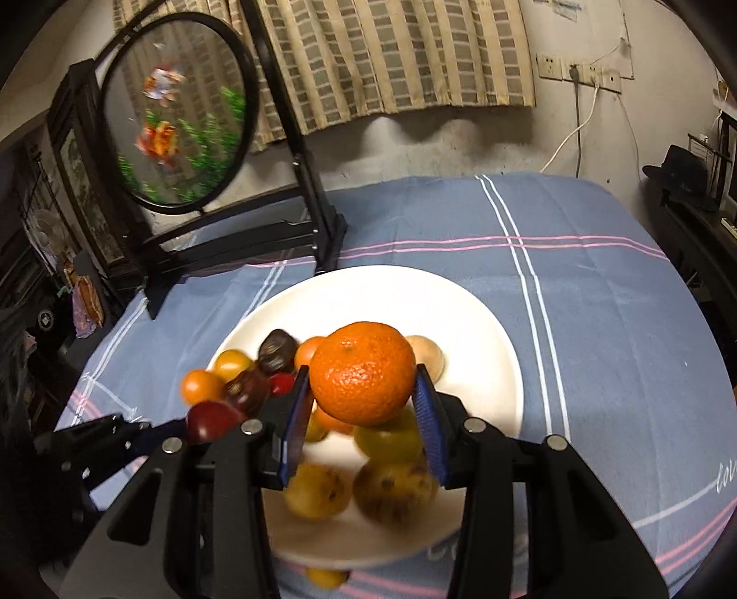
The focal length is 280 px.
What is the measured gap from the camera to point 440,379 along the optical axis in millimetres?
202

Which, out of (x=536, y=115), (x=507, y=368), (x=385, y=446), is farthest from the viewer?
(x=536, y=115)

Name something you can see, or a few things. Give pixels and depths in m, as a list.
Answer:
- plum (209,419): 0.119 m
- orange mandarin (361,371): 0.098 m
- plate (474,332): 0.206 m

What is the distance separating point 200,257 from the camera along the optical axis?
39.9 cm

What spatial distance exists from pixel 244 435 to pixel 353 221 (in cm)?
37.0

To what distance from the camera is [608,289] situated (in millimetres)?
196

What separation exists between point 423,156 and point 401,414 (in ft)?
2.97

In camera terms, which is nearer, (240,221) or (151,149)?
(151,149)

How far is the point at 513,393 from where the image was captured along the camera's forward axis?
6.09 inches

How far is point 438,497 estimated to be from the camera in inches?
5.28

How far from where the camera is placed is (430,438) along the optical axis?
0.271 ft

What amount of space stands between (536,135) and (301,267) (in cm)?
85.7

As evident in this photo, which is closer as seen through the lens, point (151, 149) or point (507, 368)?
point (507, 368)

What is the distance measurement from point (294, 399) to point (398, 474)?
3.32 inches

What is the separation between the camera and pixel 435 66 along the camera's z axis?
0.58m

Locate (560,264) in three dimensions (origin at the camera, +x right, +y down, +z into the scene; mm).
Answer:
(198, -37, 235)

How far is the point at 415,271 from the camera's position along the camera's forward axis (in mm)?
257

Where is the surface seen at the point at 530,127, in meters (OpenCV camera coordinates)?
(0.529, -0.550, 0.662)
